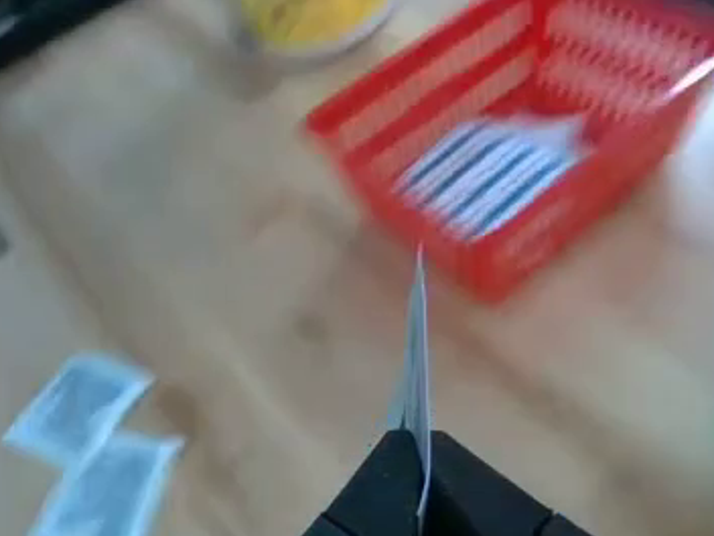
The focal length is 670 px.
How broad is the thin white packet seen at column 72, row 417 in millimeters?
Answer:
52
please estimate depth for the red bin
[millimeters]
Answer:
308
